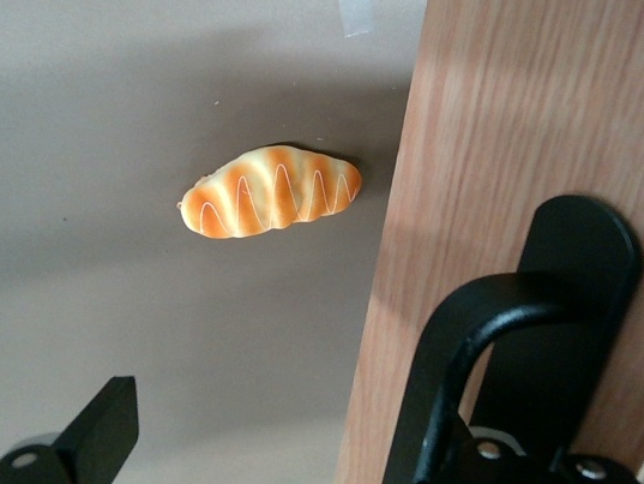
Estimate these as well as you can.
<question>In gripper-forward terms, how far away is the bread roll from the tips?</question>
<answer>The bread roll: 170 mm.</answer>
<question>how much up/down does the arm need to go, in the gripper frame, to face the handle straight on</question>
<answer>The handle is 47 mm up.</answer>
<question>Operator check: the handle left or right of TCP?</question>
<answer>The answer is right.</answer>
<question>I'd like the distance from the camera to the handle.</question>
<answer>Roughly 114 mm.</answer>
